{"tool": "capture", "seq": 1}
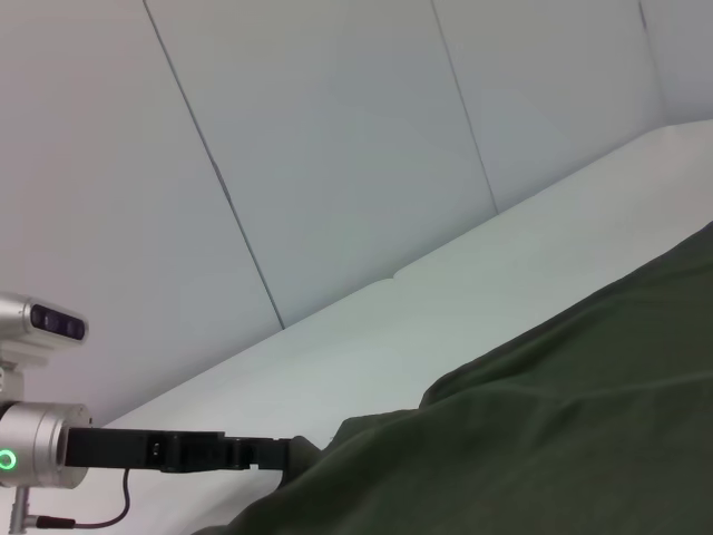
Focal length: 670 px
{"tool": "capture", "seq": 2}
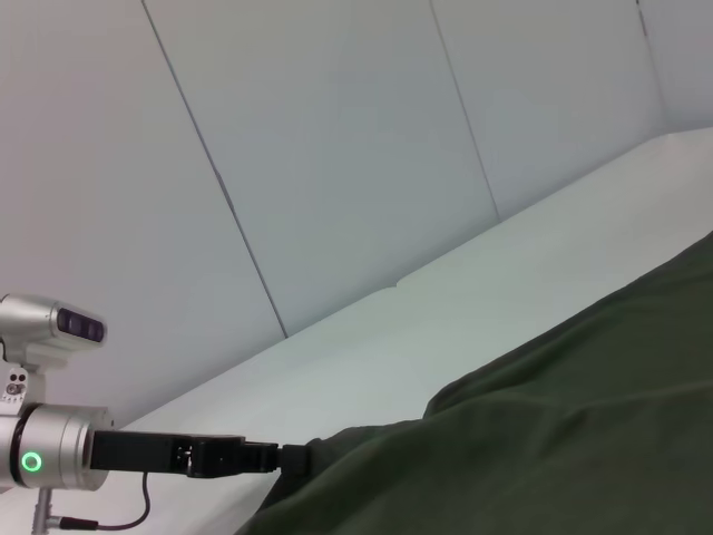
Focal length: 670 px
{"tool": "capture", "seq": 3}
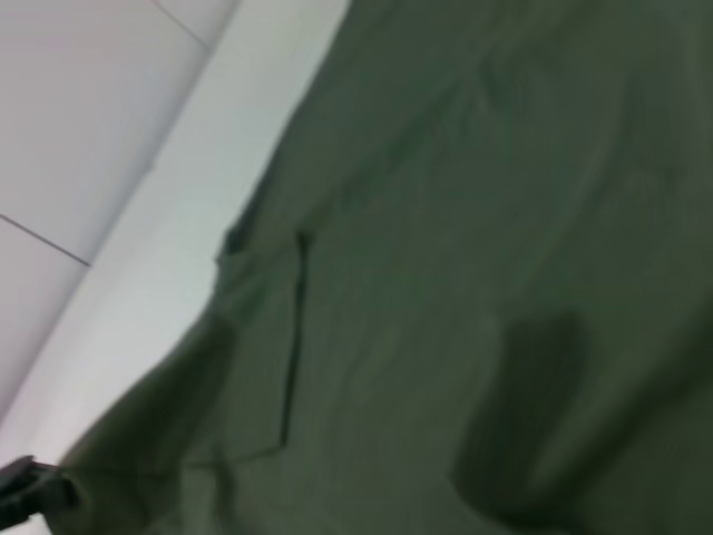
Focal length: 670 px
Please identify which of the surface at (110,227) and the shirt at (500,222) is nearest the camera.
The shirt at (500,222).
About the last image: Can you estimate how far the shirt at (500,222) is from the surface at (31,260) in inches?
28.5 inches.
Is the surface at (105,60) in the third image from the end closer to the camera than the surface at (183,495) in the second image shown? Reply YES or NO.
NO.
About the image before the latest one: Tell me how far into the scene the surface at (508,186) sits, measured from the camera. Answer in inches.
41.5 inches.
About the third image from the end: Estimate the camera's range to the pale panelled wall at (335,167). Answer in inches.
36.0 inches.
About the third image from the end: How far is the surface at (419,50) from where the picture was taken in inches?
37.7 inches.
